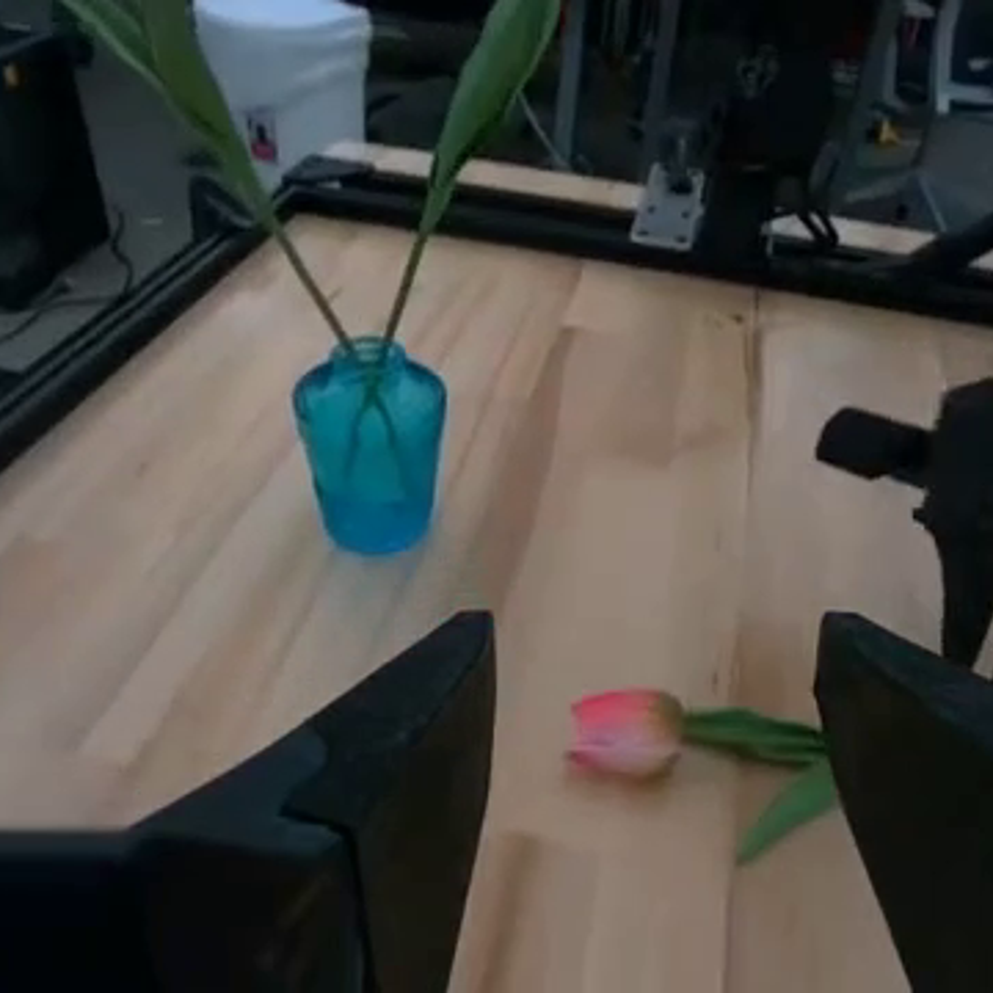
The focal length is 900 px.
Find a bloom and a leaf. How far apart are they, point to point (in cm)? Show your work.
Bloom: at (627, 718), depth ~ 36.6 cm
Leaf: at (806, 798), depth ~ 35.9 cm
Difference in the image plane ~ 7.8 cm
Depth difference = 36.6 - 35.9 = 0.7 cm
Distance = sqrt(difference in the image plane**2 + depth difference**2) = sqrt(7.8**2 + 0.7**2) = 7.8 cm
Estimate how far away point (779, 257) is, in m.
0.725
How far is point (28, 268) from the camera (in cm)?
215.0
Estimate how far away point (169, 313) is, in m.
0.591
